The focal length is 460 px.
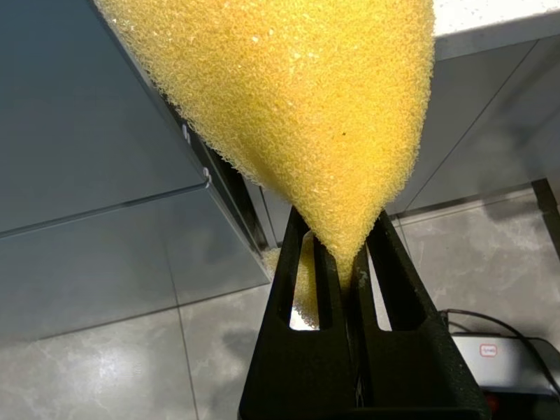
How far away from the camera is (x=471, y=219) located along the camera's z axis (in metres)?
1.11

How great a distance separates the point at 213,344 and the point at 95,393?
292mm

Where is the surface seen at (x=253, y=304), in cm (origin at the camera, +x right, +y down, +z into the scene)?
(-6.3, 23.2, 111.5)

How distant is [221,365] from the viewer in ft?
3.51

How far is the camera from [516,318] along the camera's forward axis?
102.4 centimetres

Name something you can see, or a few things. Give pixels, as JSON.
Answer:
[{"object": "yellow sponge", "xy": [298, 70]}]

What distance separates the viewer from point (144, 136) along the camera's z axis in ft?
1.01

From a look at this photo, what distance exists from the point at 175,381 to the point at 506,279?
0.82 meters

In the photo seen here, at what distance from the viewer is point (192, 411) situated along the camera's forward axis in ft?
3.42

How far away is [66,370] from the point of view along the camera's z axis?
3.575ft

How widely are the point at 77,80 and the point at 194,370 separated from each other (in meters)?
0.95

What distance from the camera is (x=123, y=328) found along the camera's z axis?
1.11 metres

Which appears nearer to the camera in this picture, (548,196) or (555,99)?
(555,99)

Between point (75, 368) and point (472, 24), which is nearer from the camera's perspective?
point (472, 24)

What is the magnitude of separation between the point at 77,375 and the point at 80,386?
2.5cm

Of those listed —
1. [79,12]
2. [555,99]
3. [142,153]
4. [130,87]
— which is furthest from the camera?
[555,99]

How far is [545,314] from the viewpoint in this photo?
1.02 metres

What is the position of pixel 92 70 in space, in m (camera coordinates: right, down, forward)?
(-0.095, -0.071, 0.234)
